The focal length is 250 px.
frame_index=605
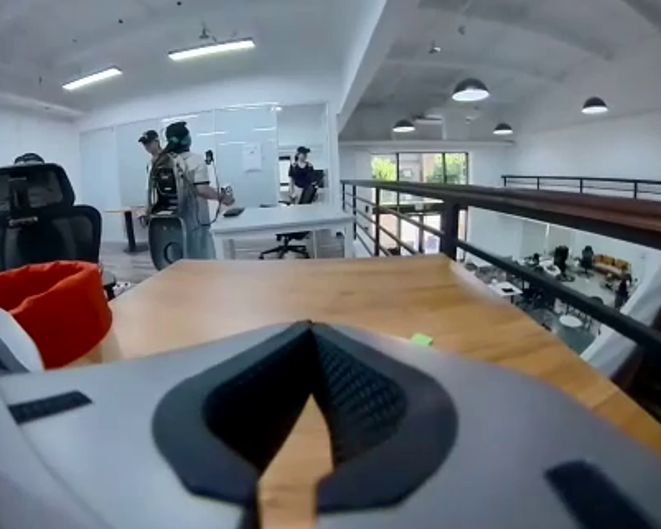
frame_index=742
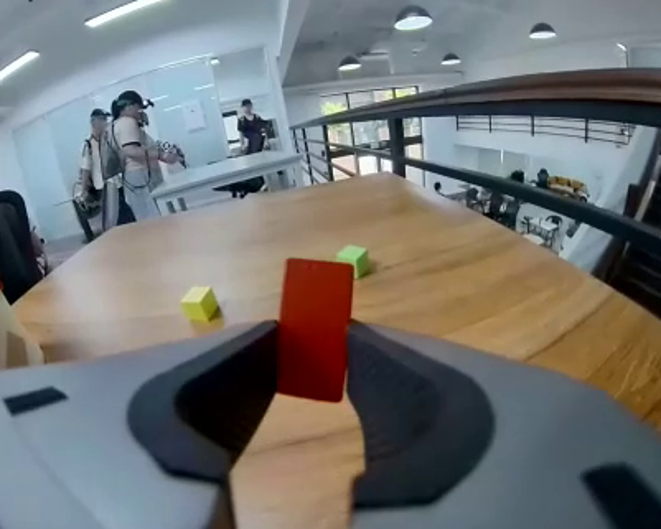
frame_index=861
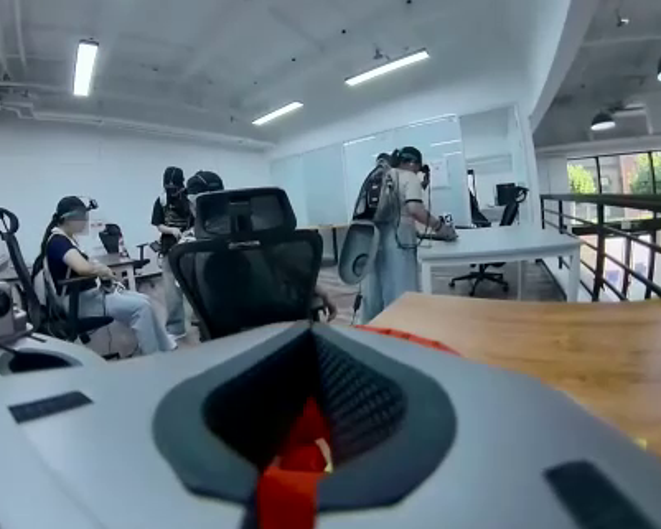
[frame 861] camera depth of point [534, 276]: 2.59 m
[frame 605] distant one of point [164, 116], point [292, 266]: point [164, 116]
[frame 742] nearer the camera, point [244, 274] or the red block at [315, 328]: the red block at [315, 328]
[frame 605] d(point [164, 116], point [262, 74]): 1.93 m
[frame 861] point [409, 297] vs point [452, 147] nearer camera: point [409, 297]
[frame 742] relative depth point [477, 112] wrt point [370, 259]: 0.10 m
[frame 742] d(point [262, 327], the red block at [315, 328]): 0.02 m
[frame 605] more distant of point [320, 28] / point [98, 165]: point [98, 165]
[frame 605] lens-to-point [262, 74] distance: 3.30 m
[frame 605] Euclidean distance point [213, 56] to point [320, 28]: 1.95 m
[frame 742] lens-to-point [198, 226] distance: 0.58 m
